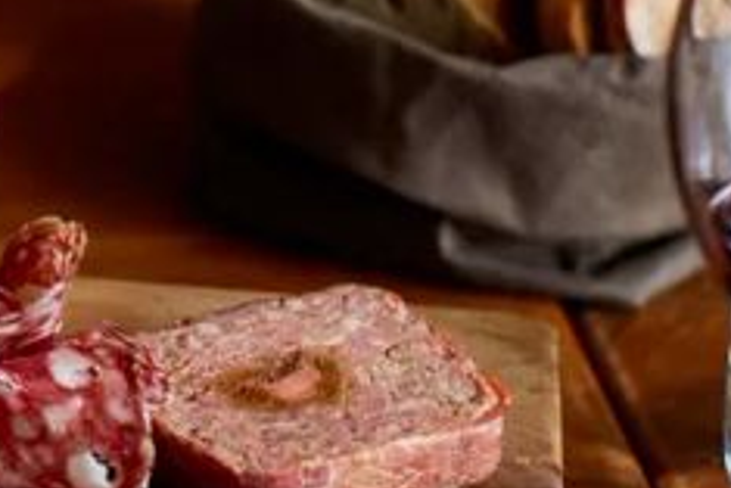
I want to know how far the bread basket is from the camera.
1.35 m.
